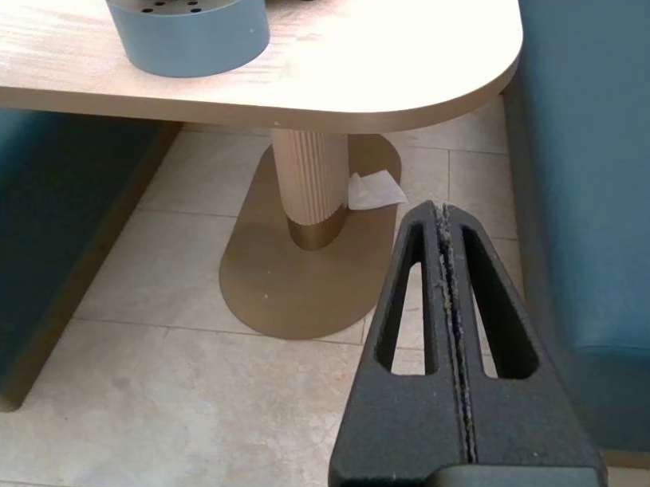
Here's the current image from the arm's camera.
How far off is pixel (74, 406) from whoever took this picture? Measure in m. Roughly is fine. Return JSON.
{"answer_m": 1.04}

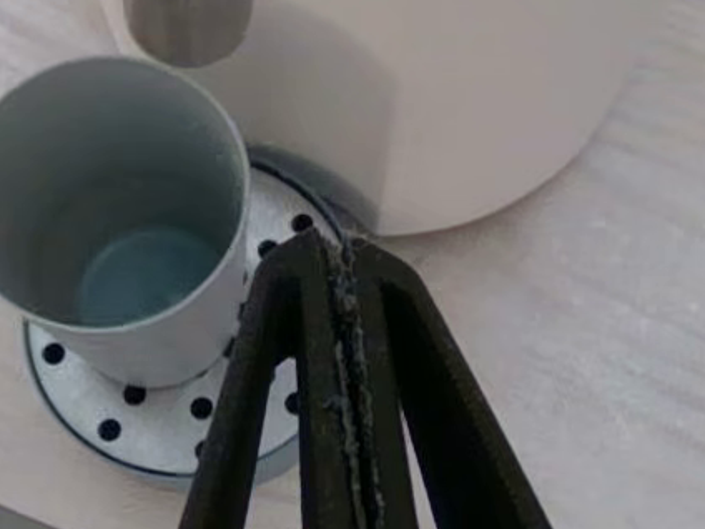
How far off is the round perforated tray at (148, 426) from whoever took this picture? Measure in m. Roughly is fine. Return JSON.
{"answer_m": 0.35}

